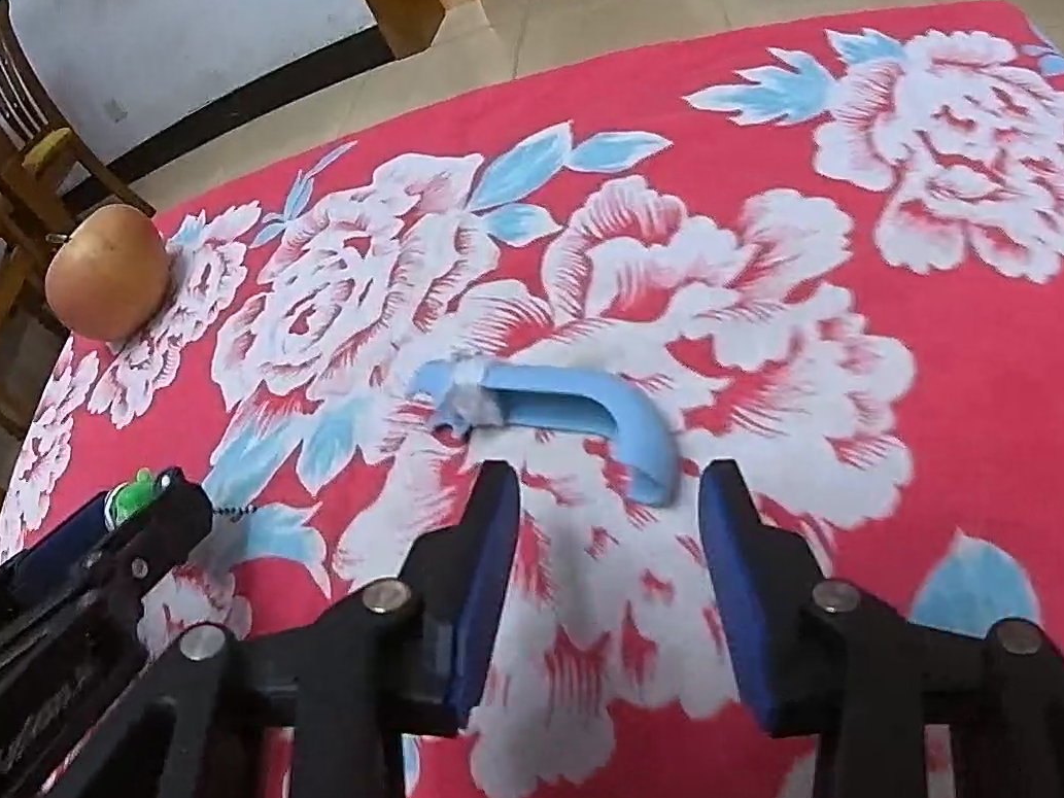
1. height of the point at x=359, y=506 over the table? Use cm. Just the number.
0.0
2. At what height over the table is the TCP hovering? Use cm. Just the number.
2.0
